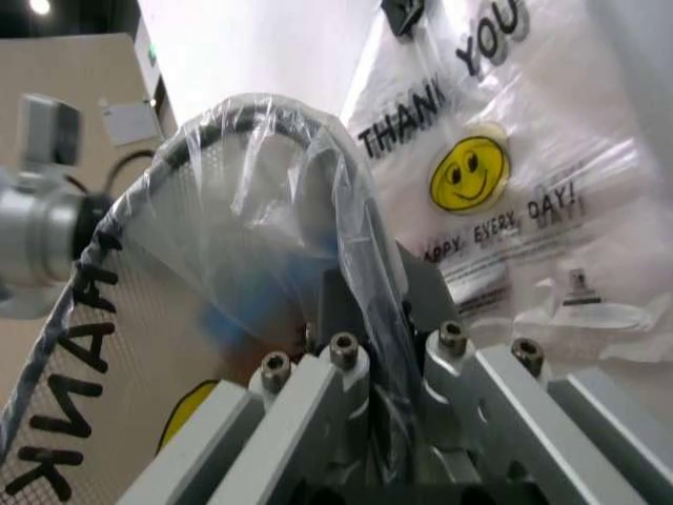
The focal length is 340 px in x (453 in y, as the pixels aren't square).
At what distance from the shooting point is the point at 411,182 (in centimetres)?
44.9

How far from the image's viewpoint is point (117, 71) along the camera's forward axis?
7.879ft

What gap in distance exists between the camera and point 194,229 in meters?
0.181

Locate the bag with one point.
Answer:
(363, 242)

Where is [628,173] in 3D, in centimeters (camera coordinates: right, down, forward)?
(23.0, -4.7, 26.2)

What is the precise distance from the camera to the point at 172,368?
0.682 ft

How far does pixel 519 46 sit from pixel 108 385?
1.248 ft

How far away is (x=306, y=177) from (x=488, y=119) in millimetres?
298

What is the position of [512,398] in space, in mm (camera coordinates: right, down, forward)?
(38, 23, 71)

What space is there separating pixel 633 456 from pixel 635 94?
0.279m

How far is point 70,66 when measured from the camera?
87.03 inches

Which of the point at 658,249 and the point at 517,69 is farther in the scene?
the point at 517,69

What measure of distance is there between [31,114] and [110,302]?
0.188m

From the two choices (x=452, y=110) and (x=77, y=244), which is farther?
(x=452, y=110)

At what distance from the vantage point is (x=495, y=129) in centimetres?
35.6

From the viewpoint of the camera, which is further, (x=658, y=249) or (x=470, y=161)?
(x=470, y=161)

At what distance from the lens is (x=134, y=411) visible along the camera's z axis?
202 mm

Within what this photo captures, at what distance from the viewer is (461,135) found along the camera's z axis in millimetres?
392
